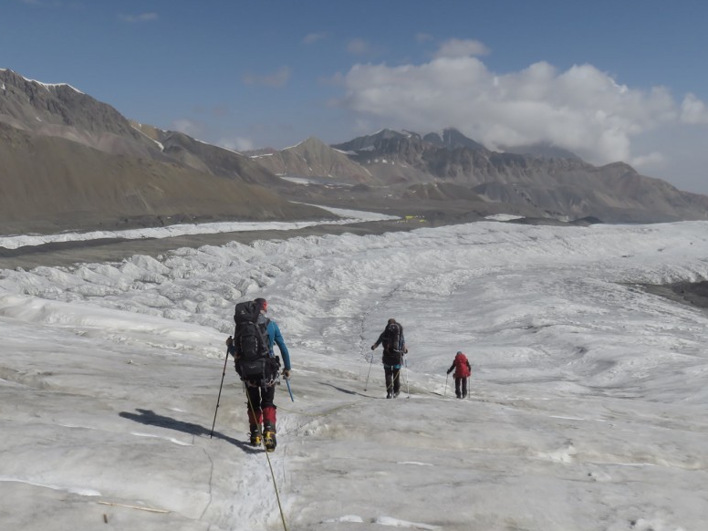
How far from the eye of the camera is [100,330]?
20.0 m

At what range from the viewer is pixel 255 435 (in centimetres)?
842

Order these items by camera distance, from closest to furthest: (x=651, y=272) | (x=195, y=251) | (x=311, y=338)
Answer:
1. (x=311, y=338)
2. (x=195, y=251)
3. (x=651, y=272)

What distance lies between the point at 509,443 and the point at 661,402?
36.7ft

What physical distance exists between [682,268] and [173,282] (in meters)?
56.6

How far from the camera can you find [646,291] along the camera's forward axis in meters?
51.6

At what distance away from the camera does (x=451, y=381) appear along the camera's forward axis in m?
20.1

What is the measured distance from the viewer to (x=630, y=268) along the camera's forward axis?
71609 millimetres

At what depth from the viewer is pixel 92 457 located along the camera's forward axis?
7.02 metres

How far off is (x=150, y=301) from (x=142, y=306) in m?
2.05

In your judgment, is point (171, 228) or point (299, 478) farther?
point (171, 228)

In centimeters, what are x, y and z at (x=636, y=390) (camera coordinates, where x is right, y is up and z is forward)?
(952, -420, 2117)

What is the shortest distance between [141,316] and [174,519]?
1759 centimetres

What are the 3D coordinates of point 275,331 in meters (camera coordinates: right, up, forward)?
(-1.07, -0.91, 8.70)

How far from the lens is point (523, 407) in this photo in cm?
1409

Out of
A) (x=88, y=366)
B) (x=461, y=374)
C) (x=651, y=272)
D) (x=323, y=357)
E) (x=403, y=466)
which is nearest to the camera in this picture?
(x=403, y=466)

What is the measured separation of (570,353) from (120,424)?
76.3ft

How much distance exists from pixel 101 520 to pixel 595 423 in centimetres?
883

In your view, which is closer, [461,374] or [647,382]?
[461,374]

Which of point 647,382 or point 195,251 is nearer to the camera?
point 647,382

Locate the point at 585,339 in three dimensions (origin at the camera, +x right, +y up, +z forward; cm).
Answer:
(1084, -349, 2950)

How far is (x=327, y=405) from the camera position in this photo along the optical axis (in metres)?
11.1

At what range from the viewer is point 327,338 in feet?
114
